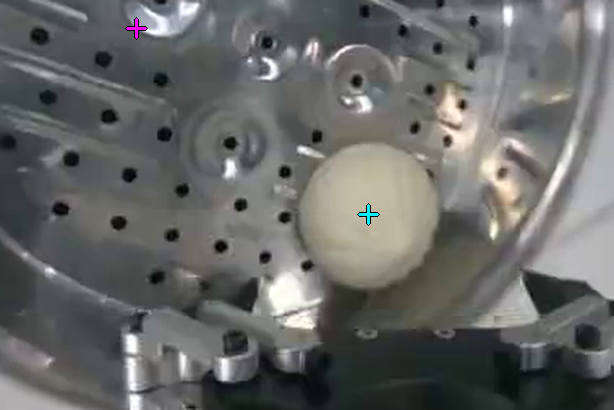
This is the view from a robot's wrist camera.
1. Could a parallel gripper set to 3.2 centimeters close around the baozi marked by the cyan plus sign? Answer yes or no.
No.
